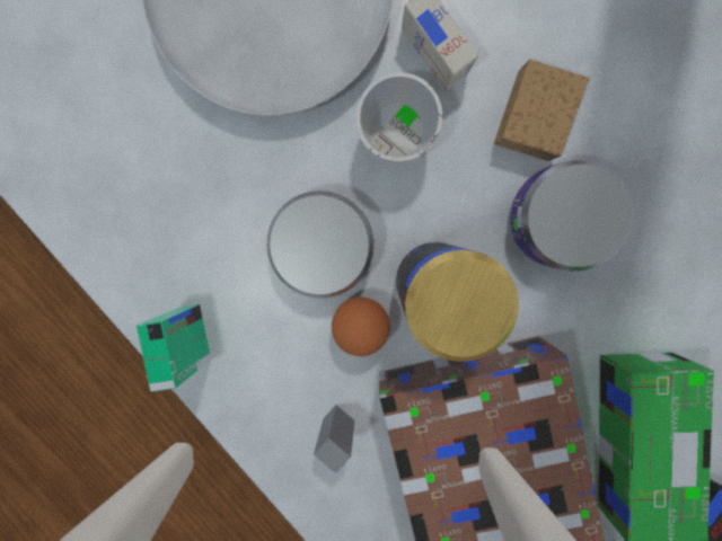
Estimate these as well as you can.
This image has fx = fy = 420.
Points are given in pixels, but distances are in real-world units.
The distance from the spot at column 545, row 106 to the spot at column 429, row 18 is 10.8 centimeters.
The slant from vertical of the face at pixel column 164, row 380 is 90 degrees.
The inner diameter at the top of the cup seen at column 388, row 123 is 5.6 centimeters.
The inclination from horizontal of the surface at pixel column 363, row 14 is 0 degrees.
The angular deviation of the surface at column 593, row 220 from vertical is 90 degrees.
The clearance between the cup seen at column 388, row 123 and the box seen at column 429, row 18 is 2.2 centimeters.
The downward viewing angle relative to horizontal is 83 degrees.
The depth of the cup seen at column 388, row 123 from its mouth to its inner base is 4.3 centimeters.
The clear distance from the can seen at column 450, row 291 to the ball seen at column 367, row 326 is 1.5 centimeters.
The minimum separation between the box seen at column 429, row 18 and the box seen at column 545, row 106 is 3.8 centimeters.
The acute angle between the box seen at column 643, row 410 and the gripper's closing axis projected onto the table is 86 degrees.
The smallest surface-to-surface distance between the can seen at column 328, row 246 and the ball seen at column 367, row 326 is 0.7 centimeters.
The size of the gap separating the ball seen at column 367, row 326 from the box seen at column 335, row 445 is 5.6 centimeters.
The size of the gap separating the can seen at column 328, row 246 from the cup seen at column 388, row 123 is 3.8 centimeters.
